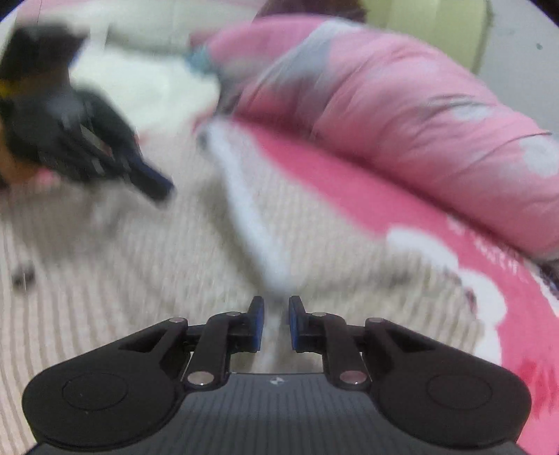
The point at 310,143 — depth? 19.2 inches
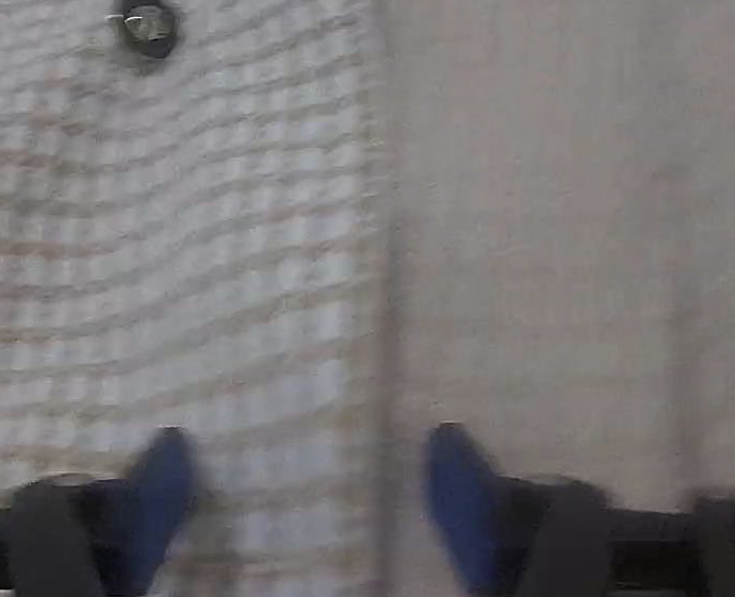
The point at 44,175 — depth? 8.1 inches
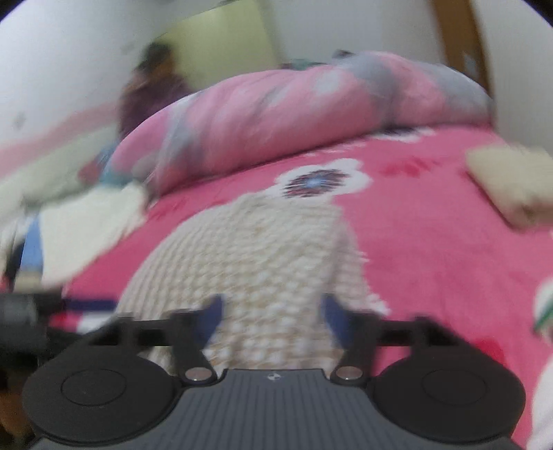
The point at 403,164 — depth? 19.6 inches
